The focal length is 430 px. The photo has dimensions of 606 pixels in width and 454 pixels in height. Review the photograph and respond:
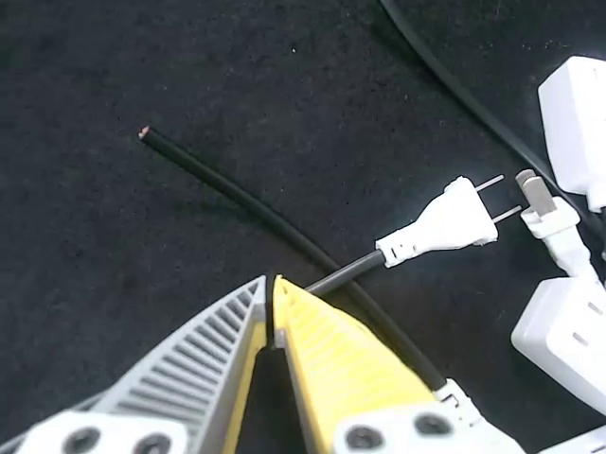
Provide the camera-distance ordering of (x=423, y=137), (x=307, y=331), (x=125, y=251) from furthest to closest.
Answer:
(x=423, y=137)
(x=125, y=251)
(x=307, y=331)

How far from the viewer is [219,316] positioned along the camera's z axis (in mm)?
112

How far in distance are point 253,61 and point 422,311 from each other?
106 mm

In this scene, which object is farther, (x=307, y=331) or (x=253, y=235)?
(x=253, y=235)

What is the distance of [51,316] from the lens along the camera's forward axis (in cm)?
13.2

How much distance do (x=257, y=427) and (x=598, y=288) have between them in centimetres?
11.8

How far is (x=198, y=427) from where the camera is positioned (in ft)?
0.250

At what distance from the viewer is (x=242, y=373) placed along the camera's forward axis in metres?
0.103

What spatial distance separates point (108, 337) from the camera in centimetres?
13.3

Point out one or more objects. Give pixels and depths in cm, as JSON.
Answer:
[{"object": "loose plug", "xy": [444, 224], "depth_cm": 14.3}]

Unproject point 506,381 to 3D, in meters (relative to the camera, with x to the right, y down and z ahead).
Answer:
(0.073, 0.055, 0.147)

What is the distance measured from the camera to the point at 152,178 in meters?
0.143

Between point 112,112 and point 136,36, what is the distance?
29mm

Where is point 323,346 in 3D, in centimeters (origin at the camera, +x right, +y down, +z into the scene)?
(0.7, 2.9, 10.1)

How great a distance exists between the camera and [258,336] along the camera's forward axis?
0.117 metres

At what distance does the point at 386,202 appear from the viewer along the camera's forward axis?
15.2cm

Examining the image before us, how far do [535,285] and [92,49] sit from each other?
0.175m
